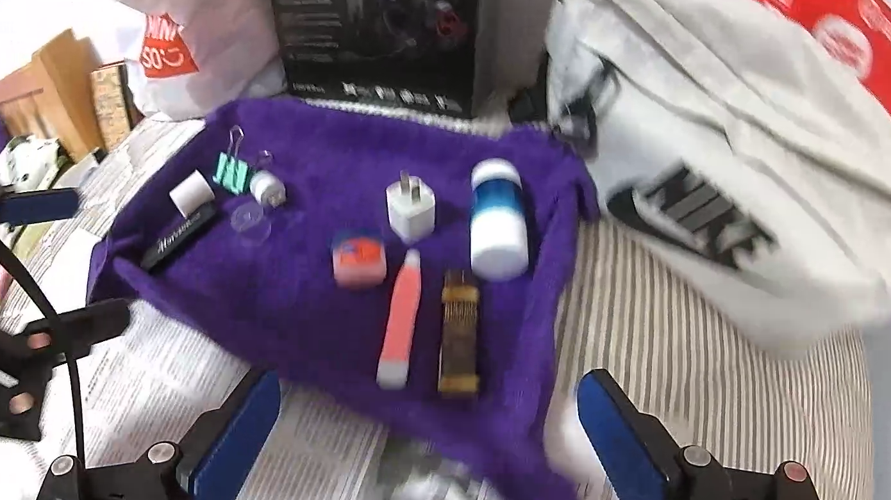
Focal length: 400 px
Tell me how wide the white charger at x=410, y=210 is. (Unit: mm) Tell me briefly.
Width-wise, the white charger at x=410, y=210 comes in at 31 millimetres.
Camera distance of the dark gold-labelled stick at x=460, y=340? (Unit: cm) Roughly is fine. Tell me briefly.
In this image, the depth of the dark gold-labelled stick at x=460, y=340 is roughly 22 centimetres.
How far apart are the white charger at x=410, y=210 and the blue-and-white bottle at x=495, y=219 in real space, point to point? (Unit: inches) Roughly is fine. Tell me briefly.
From the white charger at x=410, y=210 to the blue-and-white bottle at x=495, y=219 it is 2 inches.
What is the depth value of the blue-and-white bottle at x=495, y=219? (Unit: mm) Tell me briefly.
From the viewpoint of this photo, the blue-and-white bottle at x=495, y=219 is 236 millimetres away.
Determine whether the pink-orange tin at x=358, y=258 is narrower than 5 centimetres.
yes
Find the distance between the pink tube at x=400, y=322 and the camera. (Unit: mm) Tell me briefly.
The pink tube at x=400, y=322 is at a depth of 222 millimetres.
